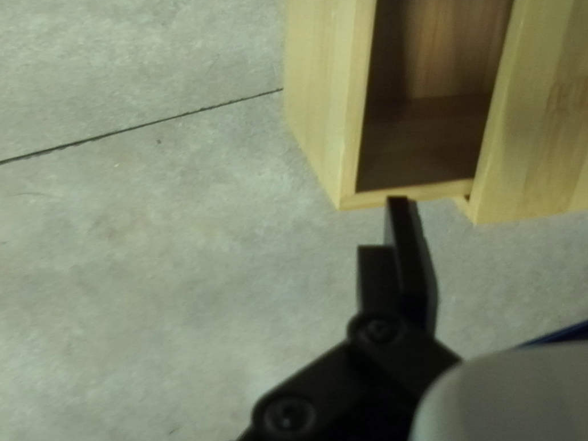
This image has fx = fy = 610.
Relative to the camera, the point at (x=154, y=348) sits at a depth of 42.0 centimeters.
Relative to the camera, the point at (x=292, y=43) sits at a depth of 21.4 centimeters.
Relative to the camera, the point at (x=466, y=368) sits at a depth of 7.9 centimeters.
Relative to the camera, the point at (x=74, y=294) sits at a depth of 37.6 centimeters.
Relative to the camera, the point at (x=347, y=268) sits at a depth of 42.6 centimeters.
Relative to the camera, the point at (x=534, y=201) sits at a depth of 20.0 centimeters.
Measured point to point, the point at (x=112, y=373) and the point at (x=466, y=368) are 38.2 centimeters apart.
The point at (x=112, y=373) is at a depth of 42.3 centimeters.
